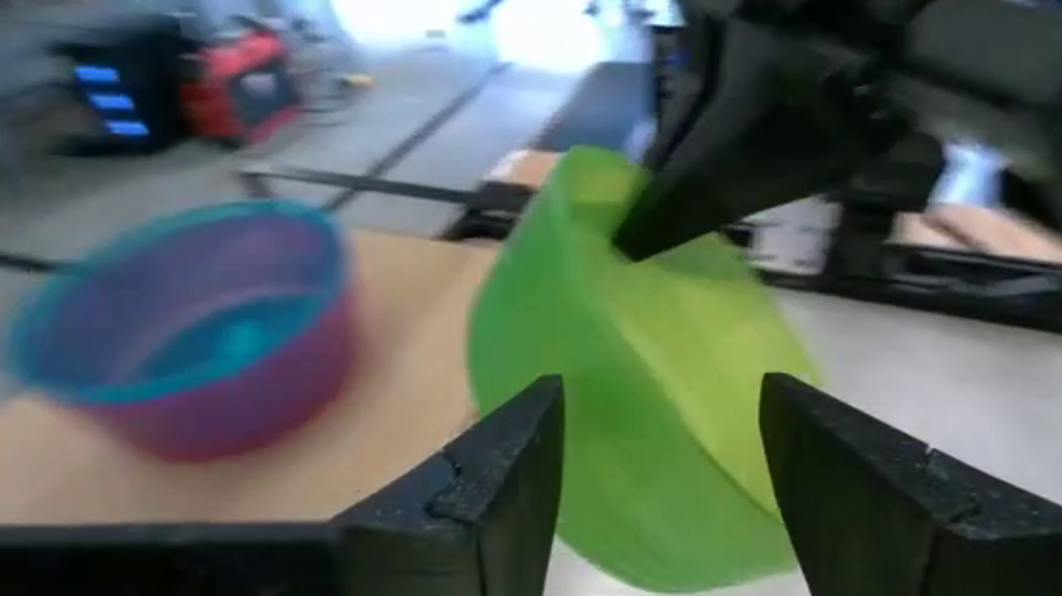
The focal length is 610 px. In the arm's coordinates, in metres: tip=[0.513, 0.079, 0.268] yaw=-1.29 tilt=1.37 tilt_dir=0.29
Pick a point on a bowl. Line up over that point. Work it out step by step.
Bowl: pixel (181, 338)
Where the gripper would land: (662, 402)
Error right in the image ≈ -0.203 m
Error up in the image ≈ 0.134 m
Image right, in the arm's axes = (cos(yaw), sin(yaw)) = (cos(-1.29), sin(-1.29)) = (0.277, -0.961)
Image up, in the arm's axes = (-sin(yaw), cos(yaw)) = (0.961, 0.277)
Move = error right × image right + error up × image up = -0.203 × (0.277, -0.961) + 0.134 × (0.961, 0.277) = (0.073, 0.232) m
Target = tip + move = (0.513, 0.079) + (0.073, 0.232) = (0.586, 0.311) m
Distance to move = √(0.073² + 0.232²) = 0.243 m
Lined up already (within 0.02 m)? 0.243 ≥ 0.02, so no
